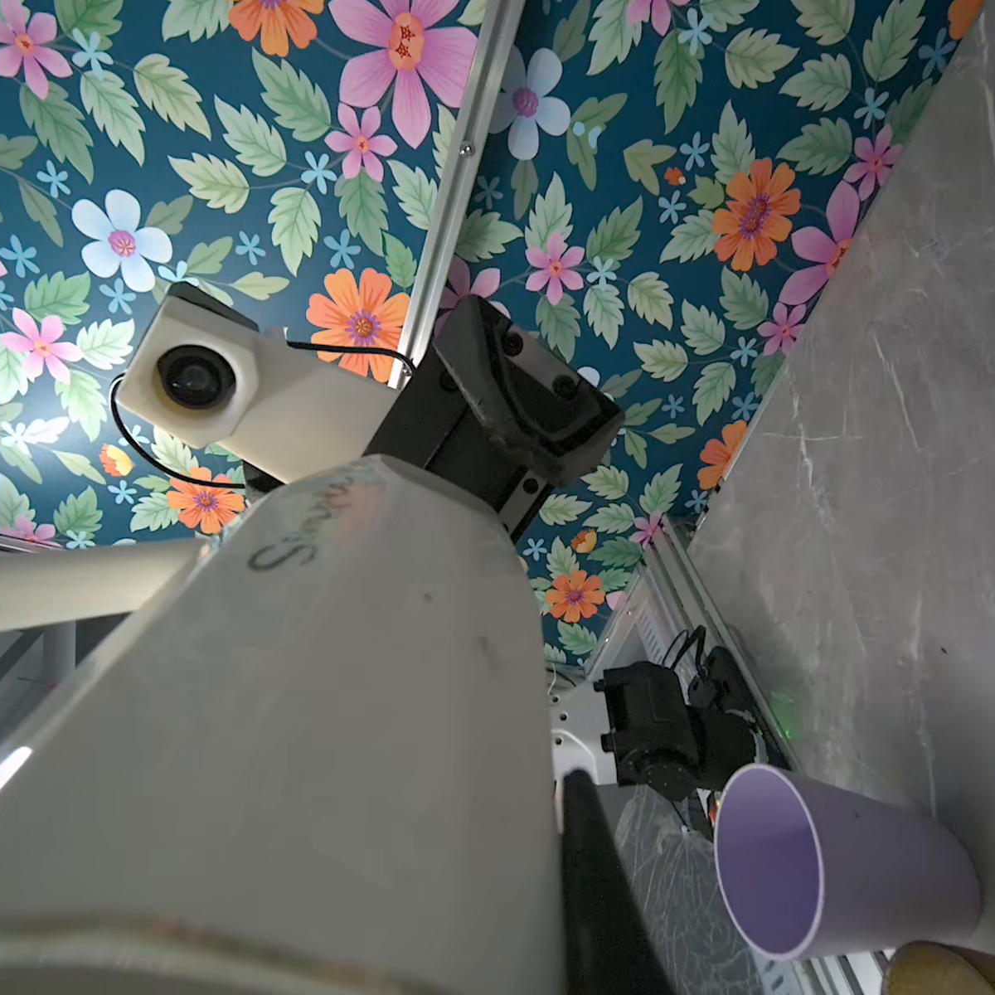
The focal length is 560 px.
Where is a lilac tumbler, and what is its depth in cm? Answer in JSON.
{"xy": [842, 876], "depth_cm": 27.8}
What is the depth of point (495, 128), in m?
0.552
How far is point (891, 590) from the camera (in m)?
0.420
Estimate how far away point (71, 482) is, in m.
0.667
